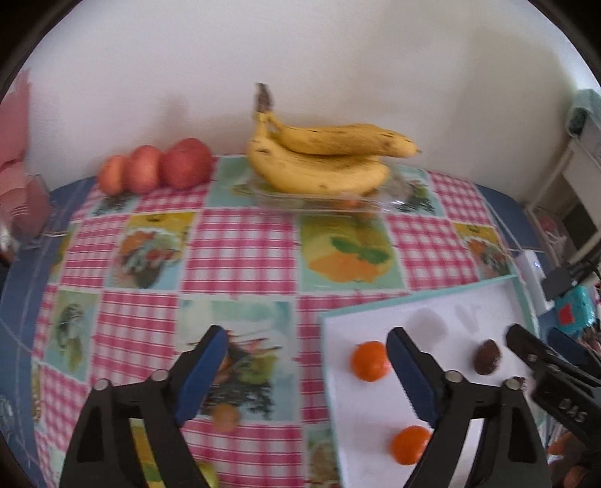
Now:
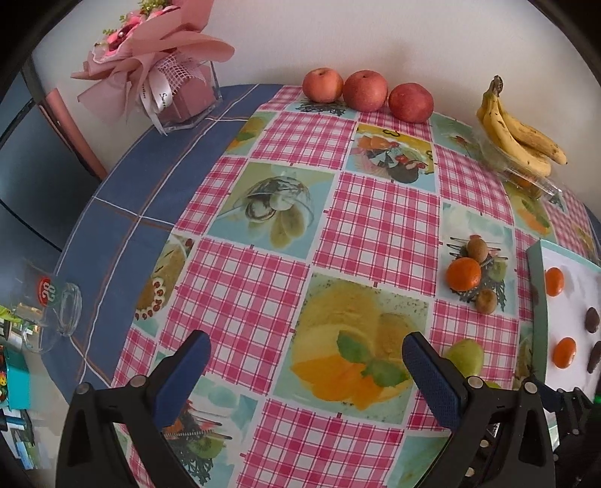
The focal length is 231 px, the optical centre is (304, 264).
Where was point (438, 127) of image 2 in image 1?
[225, 178]
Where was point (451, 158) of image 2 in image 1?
[217, 224]
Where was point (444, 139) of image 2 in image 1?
[224, 193]
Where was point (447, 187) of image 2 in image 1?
[192, 275]
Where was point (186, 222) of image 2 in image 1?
[36, 350]
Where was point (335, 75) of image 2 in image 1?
[117, 163]
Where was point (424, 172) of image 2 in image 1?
[171, 264]
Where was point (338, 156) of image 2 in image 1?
[102, 272]
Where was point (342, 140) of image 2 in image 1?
[109, 249]
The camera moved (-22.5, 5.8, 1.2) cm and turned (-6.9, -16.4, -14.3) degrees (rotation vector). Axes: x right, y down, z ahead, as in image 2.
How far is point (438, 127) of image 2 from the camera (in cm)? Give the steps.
Same point in image 1: (225, 178)
Lens distortion: too large to triangulate
Depth by eye ≈ 29.9 cm
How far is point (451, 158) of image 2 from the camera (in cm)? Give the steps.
Same point in image 1: (217, 224)
Lens distortion: too large to triangulate
Depth by eye ≈ 25.9 cm
